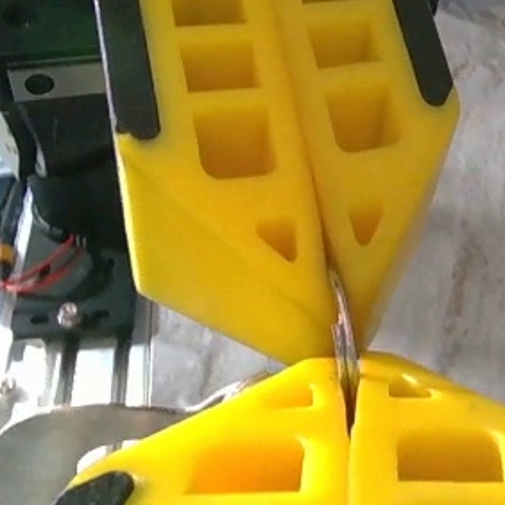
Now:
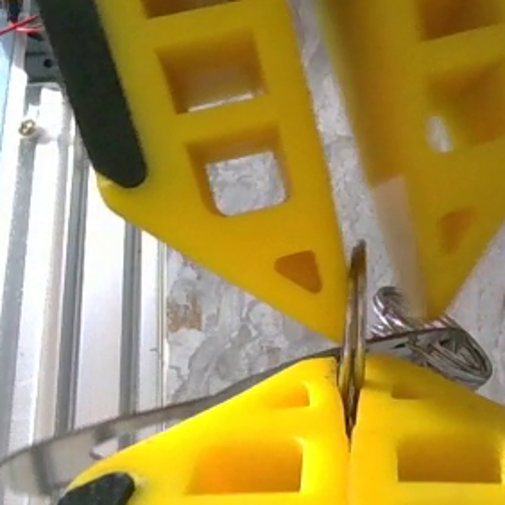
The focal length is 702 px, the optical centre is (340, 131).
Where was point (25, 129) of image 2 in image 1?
[5, 388]
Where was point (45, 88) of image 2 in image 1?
[30, 345]
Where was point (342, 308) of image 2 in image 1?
moved
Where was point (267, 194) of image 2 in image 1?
hidden
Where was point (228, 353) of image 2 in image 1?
out of view
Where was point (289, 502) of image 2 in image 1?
on the gripper
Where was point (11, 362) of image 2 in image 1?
out of view
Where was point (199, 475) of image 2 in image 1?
on the gripper
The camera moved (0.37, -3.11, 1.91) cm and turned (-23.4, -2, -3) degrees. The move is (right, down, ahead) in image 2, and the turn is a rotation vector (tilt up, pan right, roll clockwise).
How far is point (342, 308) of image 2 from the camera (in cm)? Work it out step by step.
Same point in image 1: it moved, so can't triangulate
Depth ≈ 8.8 cm
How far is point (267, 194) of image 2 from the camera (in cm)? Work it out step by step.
Same point in image 1: hidden, so can't triangulate
Depth ≈ 38.8 cm
